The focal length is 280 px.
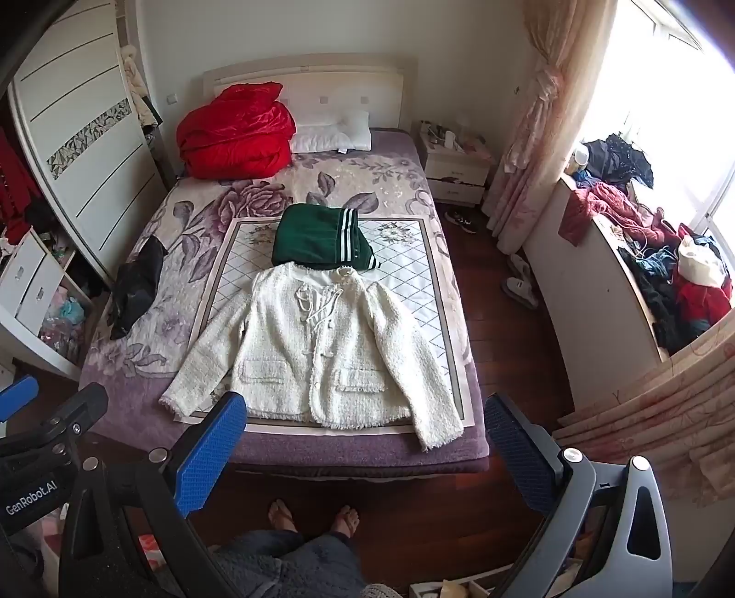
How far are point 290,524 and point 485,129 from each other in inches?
106.76

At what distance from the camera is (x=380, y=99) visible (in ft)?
4.914

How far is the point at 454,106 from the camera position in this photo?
1.581m

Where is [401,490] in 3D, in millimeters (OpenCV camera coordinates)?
(144, 738, 996)

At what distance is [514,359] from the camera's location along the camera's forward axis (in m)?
1.342

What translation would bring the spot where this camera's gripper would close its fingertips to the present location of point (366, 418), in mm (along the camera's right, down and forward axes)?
(-2, 243, 579)

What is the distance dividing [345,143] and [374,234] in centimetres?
80.1

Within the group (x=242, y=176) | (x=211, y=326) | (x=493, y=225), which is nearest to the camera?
(x=211, y=326)

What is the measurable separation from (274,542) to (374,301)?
0.820 meters

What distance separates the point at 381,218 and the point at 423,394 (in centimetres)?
75.7

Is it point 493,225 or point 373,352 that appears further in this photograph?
point 493,225

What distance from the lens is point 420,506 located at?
95.8cm

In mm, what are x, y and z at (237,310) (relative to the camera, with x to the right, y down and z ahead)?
(-423, -7, 852)

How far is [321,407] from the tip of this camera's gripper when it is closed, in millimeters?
637

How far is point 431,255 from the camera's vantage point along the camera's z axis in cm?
105.7

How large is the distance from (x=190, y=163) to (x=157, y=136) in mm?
958

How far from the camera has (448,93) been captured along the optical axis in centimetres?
149.1

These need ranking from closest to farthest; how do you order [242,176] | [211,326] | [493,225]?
[211,326] < [242,176] < [493,225]

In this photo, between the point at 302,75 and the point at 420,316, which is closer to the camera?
the point at 420,316

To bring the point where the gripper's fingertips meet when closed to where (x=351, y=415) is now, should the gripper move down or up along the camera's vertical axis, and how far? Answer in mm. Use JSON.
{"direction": "down", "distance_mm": 236}

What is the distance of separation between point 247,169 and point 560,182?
172.9cm

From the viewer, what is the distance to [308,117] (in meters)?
1.504

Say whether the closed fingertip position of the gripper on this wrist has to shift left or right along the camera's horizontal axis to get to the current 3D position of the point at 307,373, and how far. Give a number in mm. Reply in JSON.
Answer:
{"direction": "left", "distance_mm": 168}

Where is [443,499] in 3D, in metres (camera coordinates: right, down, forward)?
(0.323, 0.793, 0.975)

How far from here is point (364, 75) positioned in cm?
134.4

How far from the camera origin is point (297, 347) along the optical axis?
2.648 feet

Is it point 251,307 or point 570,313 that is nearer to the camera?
point 251,307
